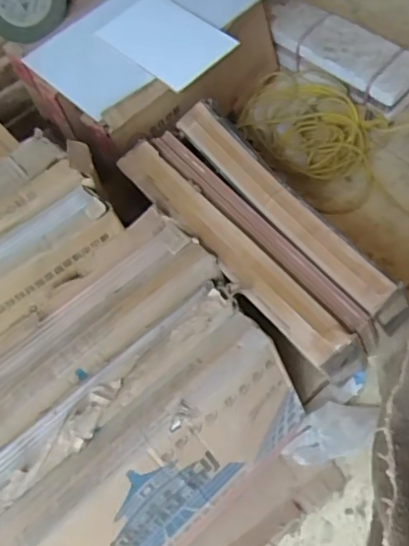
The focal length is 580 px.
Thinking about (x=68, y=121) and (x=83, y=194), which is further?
(x=68, y=121)

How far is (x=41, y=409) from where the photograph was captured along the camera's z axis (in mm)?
1028

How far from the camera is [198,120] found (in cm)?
131.8

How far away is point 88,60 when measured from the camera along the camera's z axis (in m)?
1.542

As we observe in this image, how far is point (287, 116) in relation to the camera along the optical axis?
1.643m

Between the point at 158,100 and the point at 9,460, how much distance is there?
32.37 inches

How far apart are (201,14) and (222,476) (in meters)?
1.143

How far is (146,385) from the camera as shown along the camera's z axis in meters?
1.020

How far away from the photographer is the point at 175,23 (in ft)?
4.929

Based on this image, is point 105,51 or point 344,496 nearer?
point 344,496

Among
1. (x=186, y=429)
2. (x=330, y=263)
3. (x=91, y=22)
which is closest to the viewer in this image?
(x=186, y=429)

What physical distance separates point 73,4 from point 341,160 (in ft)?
2.886

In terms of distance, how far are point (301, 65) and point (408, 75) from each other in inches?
13.60

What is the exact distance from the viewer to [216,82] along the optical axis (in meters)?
1.678

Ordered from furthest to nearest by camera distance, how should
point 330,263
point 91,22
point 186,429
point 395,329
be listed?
point 91,22 → point 395,329 → point 330,263 → point 186,429

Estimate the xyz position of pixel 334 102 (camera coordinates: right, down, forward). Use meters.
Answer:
(0.379, -0.498, 1.644)

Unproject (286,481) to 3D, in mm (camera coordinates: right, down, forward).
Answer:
(165, 414, 1191)

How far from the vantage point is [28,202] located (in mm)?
1100

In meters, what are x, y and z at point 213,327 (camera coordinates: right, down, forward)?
(0.016, 0.095, 1.035)

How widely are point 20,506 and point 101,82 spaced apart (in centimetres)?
111.2

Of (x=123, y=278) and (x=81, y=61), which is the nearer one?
(x=123, y=278)

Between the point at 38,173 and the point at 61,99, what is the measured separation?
1.225 feet

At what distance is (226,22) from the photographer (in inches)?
58.79
